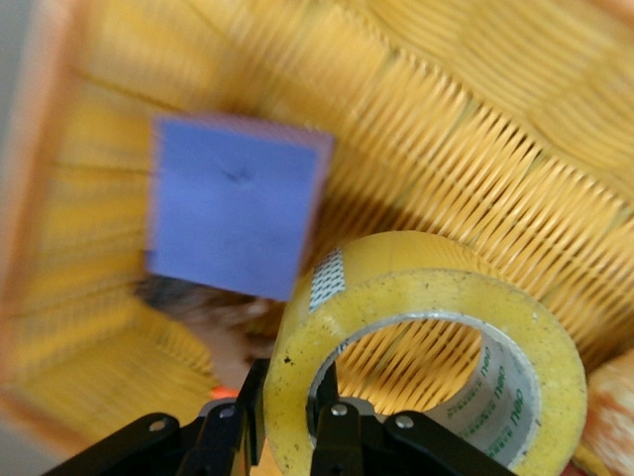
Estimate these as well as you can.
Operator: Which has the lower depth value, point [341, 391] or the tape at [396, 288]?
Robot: the tape at [396, 288]
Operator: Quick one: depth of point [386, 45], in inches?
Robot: about 6.4 in
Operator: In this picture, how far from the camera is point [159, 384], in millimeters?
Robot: about 220 mm
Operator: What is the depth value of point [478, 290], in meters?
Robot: about 0.117 m
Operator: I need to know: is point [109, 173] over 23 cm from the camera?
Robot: nope
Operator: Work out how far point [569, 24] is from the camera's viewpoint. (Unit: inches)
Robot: about 4.4 in
